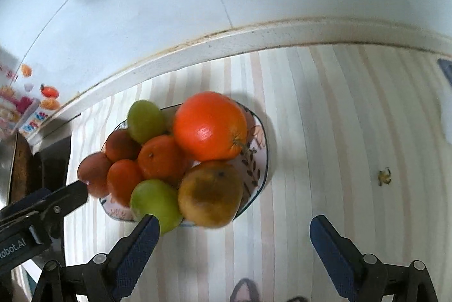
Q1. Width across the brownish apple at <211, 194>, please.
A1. 58 mm

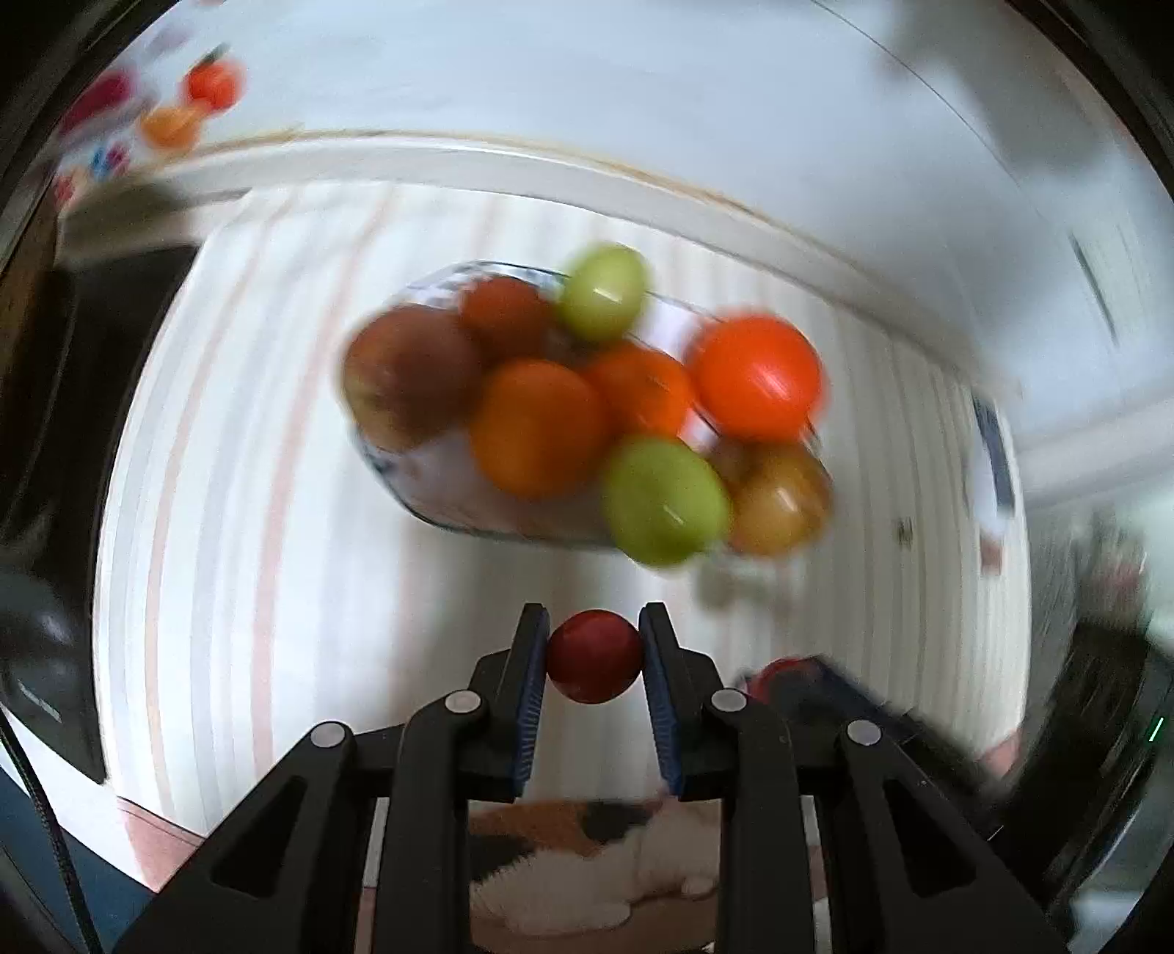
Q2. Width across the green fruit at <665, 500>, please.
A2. 55 mm

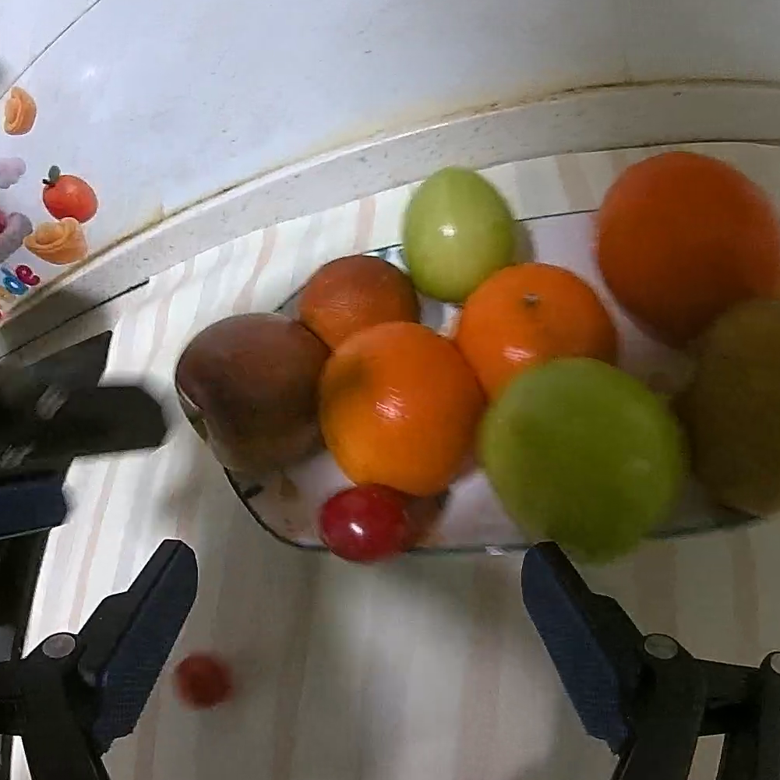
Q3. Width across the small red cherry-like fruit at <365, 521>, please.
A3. 30 mm

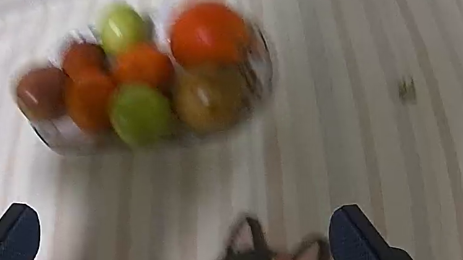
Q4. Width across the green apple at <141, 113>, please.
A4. 57 mm

